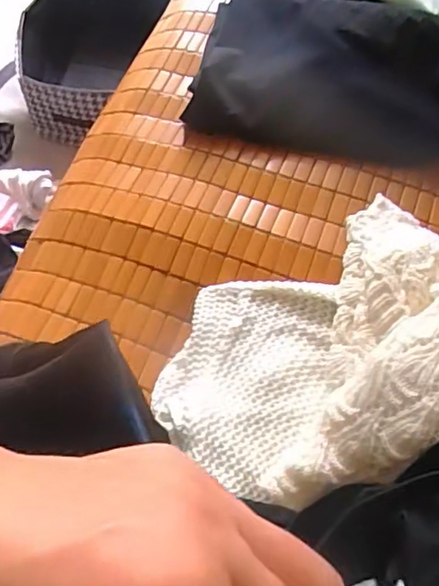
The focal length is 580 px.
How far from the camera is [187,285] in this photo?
22.34 inches

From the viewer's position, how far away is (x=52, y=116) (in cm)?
116.3

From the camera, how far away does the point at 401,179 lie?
610mm

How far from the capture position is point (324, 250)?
1.872 ft

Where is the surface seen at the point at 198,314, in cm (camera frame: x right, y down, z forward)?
(-2.1, 1.9, 55.0)

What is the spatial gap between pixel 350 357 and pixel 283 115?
0.895 ft

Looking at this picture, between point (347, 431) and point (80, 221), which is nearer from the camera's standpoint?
point (347, 431)

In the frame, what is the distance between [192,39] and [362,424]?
20.12 inches

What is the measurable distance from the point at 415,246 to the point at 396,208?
0.067 metres

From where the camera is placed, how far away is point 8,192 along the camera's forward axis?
1.084m

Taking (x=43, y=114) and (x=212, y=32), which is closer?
(x=212, y=32)

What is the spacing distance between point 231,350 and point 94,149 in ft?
0.979

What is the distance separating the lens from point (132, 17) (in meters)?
1.311

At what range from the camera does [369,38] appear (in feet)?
1.953

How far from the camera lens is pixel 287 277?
56.0 centimetres

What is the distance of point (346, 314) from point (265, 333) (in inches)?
2.89

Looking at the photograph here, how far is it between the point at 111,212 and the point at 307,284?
217 mm

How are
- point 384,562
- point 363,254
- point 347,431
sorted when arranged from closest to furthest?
point 384,562 → point 347,431 → point 363,254

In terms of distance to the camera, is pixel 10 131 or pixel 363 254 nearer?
pixel 363 254

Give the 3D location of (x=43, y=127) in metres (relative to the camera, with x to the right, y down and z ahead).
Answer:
(-0.373, -0.352, 1.197)

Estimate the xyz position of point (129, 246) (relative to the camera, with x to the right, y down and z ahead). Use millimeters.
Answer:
(-92, -48, 588)

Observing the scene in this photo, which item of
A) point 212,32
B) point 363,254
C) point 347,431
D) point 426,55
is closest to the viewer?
point 347,431

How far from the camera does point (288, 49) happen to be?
0.623m
